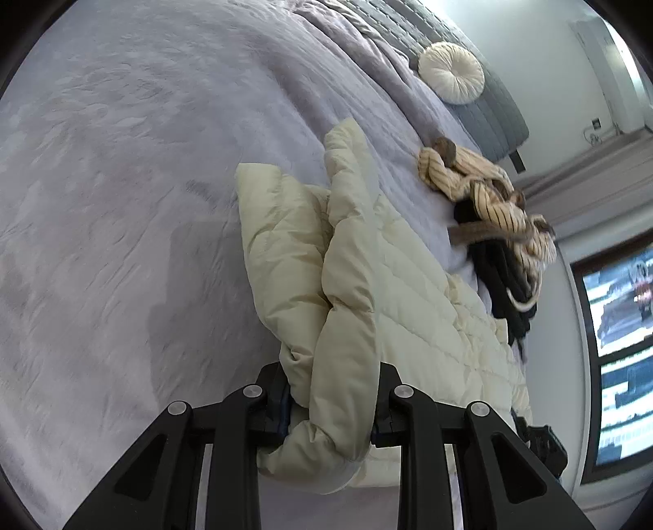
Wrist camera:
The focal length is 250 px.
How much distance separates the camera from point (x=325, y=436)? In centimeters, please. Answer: Approximately 6.8 cm.
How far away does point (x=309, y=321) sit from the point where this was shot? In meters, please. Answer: Approximately 0.093 m.
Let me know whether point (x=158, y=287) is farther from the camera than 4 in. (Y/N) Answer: Y.
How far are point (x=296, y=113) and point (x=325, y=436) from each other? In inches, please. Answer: Approximately 14.2 in.
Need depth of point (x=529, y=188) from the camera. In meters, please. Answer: Approximately 1.341 m.
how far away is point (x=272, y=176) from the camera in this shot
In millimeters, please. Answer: Approximately 145 mm.
